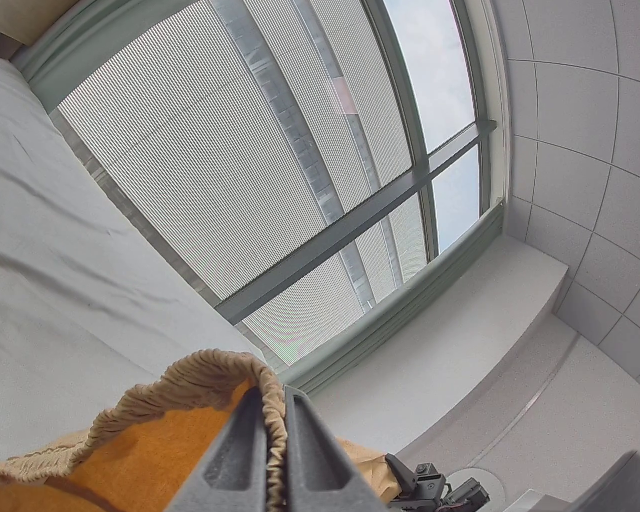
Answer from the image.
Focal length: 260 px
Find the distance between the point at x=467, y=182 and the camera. 220.8 cm.
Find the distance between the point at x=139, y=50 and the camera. 69.9 cm.
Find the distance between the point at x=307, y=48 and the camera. 107.9 cm.
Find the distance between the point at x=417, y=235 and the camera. 206.3 cm.
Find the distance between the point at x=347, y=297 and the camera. 189.8 cm.
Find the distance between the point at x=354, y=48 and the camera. 120.3 cm.
